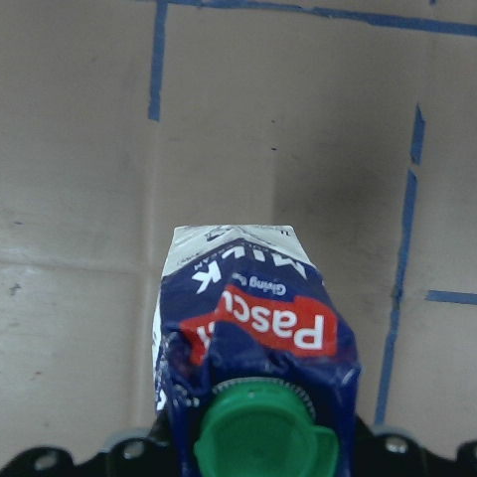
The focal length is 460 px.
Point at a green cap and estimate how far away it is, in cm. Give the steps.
Position in the image: (258, 429)
Endpoints: (201, 428), (326, 428)
Size in the image = 326 − 201 = 125 px
Physical size ≈ 3.2 cm
Depth = focal length × physical size / size in the image = 460 × 3.2 / 125 = 11.8 cm
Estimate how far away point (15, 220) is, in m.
0.409
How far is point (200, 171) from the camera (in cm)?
40.6
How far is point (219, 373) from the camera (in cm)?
11.7
